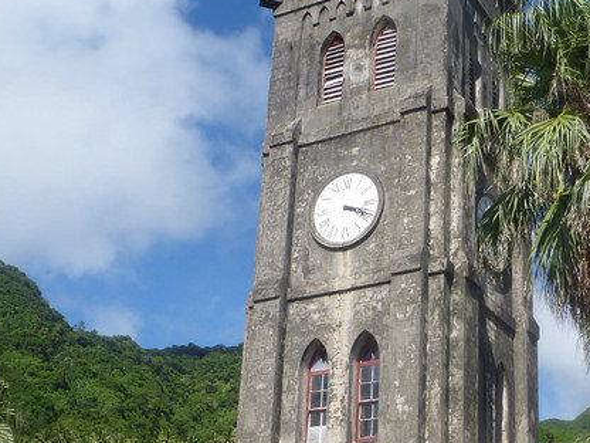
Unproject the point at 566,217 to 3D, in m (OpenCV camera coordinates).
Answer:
(3.45, -0.07, 12.89)

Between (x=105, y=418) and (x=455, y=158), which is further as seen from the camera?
(x=105, y=418)

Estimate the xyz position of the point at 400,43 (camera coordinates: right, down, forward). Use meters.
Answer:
(2.37, -3.91, 23.28)

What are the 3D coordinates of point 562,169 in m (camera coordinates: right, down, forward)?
(3.50, -0.70, 13.37)

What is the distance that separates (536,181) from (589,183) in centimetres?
80

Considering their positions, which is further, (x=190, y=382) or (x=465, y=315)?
(x=190, y=382)

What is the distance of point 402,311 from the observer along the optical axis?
2001 cm

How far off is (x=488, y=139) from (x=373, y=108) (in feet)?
28.3

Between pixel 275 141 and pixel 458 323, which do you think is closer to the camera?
pixel 458 323

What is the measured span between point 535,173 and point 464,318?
718 centimetres

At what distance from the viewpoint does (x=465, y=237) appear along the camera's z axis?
21.2 m

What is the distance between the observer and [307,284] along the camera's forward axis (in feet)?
71.9

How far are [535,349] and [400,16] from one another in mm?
8040

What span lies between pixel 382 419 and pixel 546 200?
7347 millimetres

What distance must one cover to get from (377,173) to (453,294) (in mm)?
3452

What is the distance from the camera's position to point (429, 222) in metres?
20.7

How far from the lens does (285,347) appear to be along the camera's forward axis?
21493mm

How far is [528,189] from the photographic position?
13.7 m

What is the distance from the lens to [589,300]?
12930 millimetres

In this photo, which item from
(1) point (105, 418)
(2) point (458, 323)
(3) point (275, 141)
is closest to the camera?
(2) point (458, 323)

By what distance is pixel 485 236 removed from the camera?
14.5 meters

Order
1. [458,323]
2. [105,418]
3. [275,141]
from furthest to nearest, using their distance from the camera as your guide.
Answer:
[105,418] > [275,141] > [458,323]

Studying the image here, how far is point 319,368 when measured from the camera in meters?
21.1
